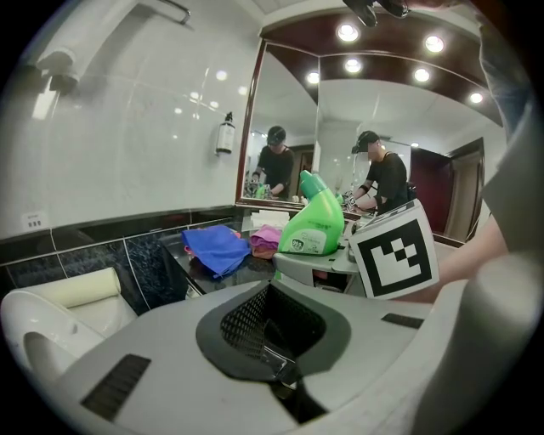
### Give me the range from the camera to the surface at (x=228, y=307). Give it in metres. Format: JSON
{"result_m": 0.065}

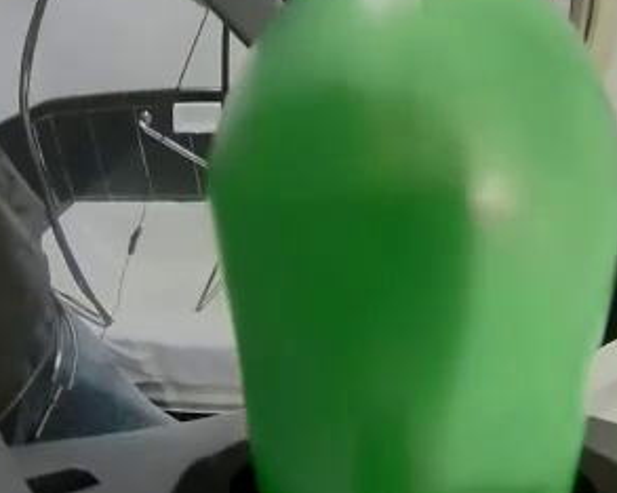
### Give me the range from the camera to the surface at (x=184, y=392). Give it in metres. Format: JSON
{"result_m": 1.075}

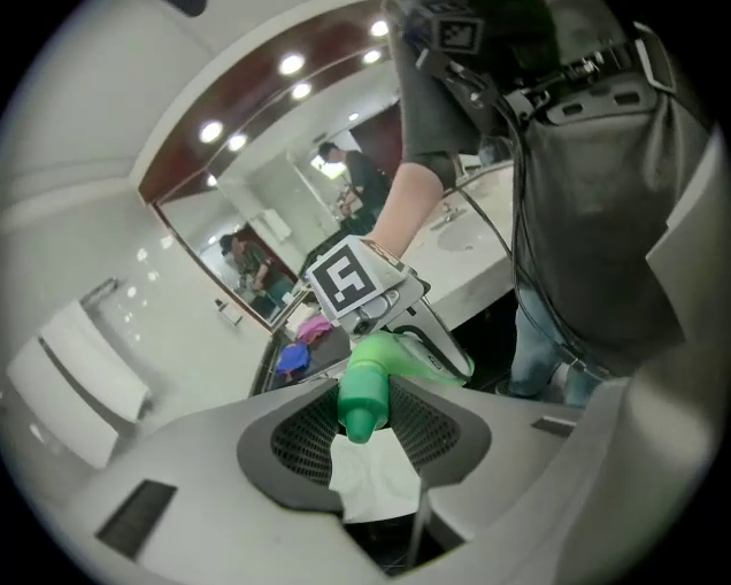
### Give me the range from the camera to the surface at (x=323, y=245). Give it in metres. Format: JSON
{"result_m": 2.396}

